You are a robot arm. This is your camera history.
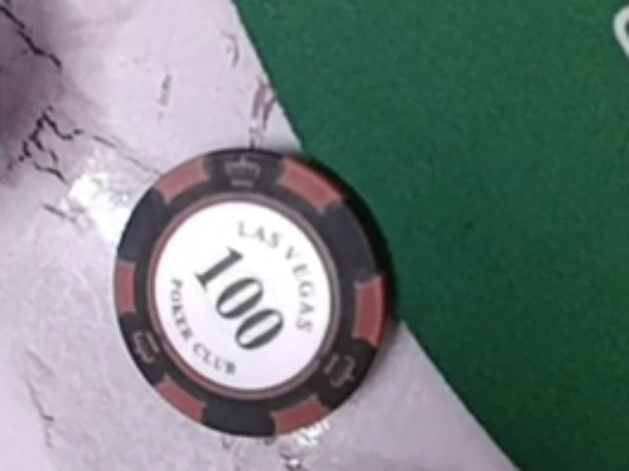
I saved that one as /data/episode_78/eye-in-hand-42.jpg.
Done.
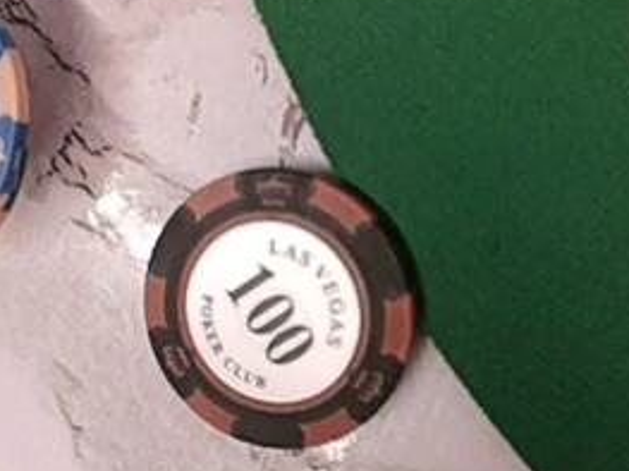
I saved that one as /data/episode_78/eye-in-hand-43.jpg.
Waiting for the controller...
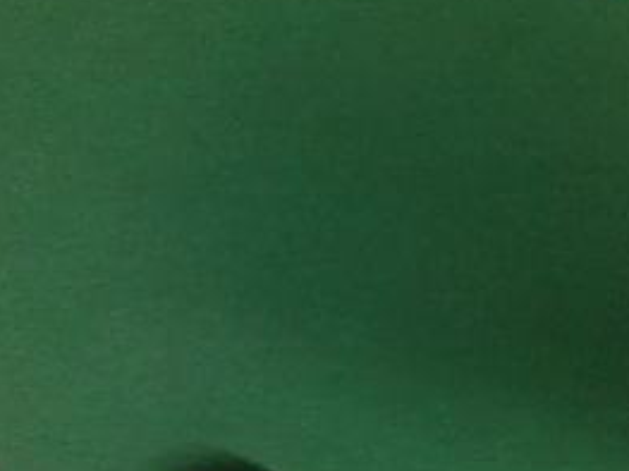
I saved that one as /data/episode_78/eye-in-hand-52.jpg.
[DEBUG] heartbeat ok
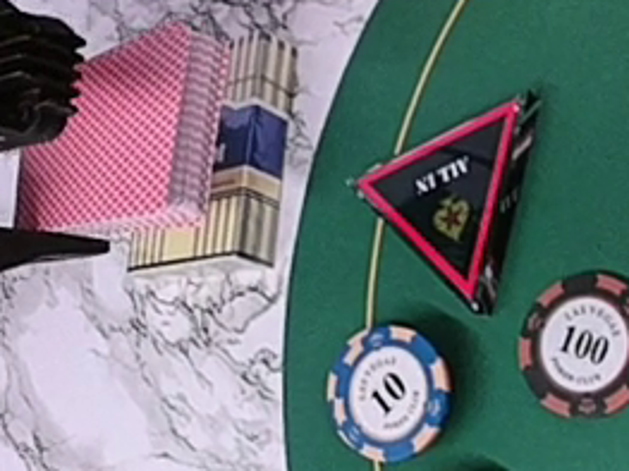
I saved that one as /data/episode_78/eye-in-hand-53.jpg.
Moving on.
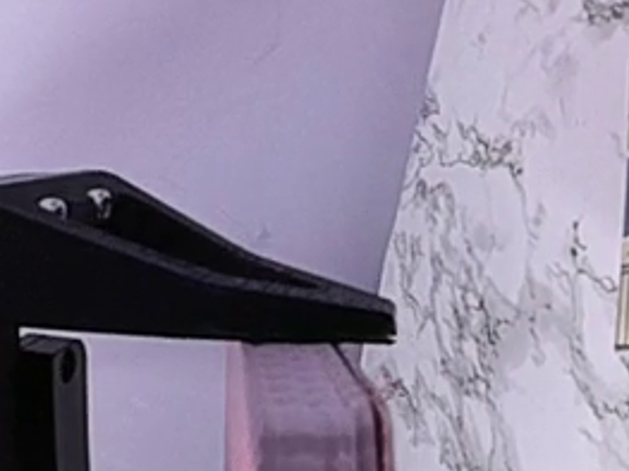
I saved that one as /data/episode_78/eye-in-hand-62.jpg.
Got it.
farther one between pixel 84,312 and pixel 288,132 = pixel 288,132
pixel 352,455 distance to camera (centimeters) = 9.9
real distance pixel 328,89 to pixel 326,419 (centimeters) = 48.3
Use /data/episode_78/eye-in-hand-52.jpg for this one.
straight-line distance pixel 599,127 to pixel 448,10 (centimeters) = 4.2
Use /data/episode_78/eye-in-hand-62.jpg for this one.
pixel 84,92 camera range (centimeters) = 55.1
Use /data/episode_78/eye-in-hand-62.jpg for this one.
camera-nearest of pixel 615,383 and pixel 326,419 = pixel 326,419
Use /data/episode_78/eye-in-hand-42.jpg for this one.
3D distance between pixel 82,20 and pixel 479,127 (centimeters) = 6.1
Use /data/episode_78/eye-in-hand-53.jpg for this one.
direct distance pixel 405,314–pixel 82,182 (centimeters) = 12.2
